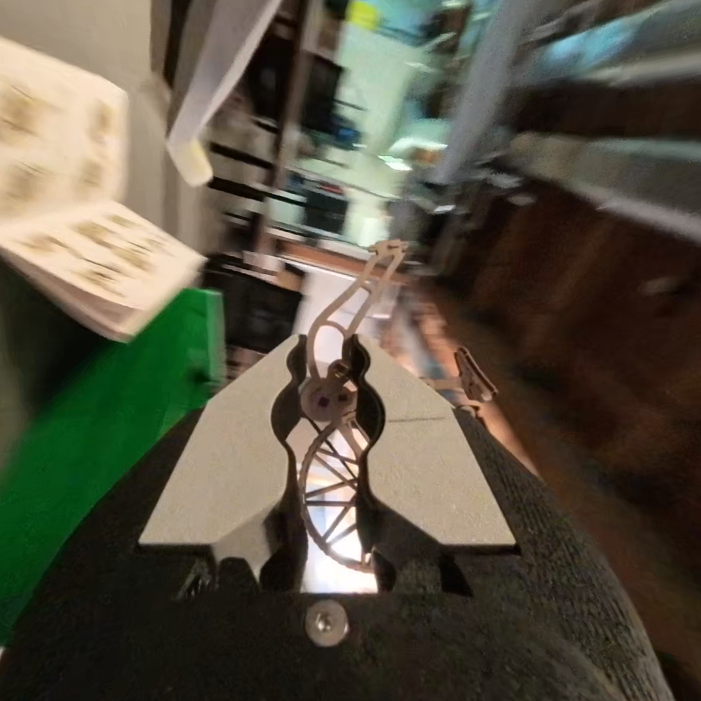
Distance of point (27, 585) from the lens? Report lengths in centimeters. Depth: 20 cm.
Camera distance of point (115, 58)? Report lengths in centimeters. It's 30 cm away.
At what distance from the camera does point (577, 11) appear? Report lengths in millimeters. It's 3644 mm away.
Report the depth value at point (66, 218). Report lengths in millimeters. That's 254 mm.
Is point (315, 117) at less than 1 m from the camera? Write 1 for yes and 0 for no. 0
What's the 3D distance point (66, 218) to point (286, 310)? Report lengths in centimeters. Just about 193 cm.
